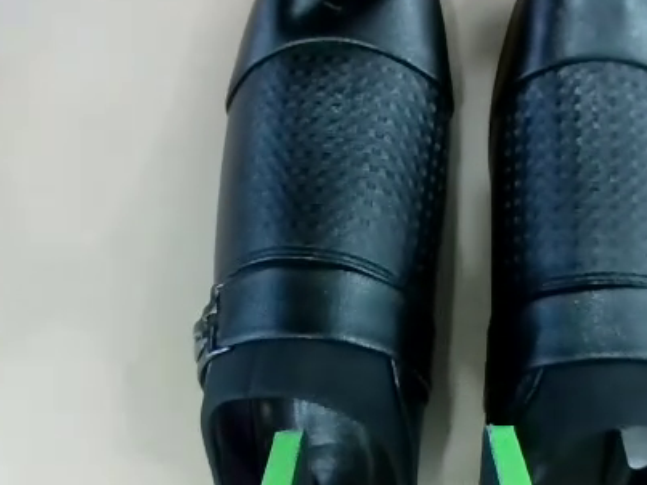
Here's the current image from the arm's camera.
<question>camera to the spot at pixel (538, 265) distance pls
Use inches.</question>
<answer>Around 6.6 inches.</answer>
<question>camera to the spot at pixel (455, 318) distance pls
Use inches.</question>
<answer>Around 9.3 inches.</answer>
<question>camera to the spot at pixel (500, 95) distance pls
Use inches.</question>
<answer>Around 7.8 inches.</answer>
